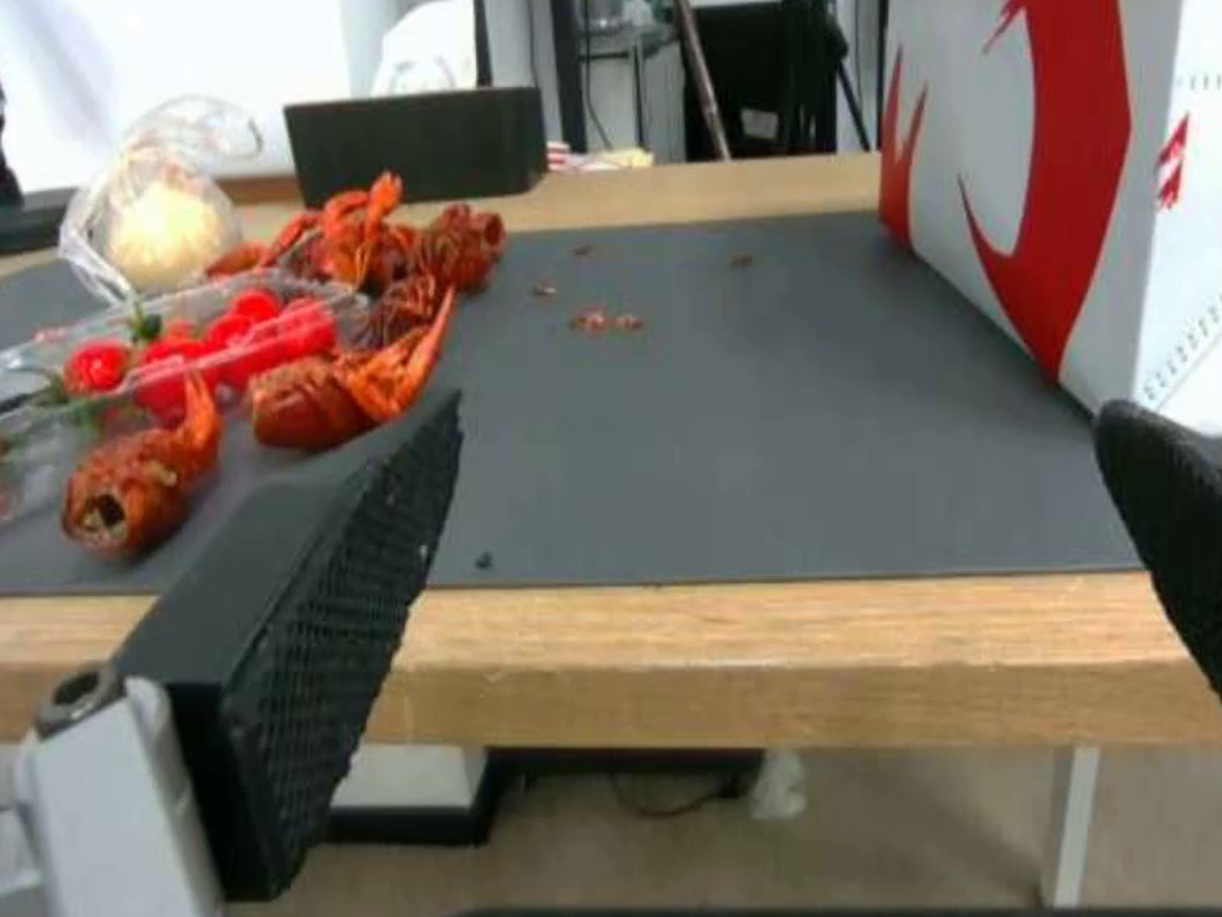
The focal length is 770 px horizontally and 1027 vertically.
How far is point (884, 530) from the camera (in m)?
0.256
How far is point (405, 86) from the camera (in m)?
0.790
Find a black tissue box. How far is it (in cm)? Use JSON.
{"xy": [457, 146], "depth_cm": 75.6}
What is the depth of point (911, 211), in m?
0.464
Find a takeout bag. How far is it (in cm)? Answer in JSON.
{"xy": [1175, 109], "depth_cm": 24.9}
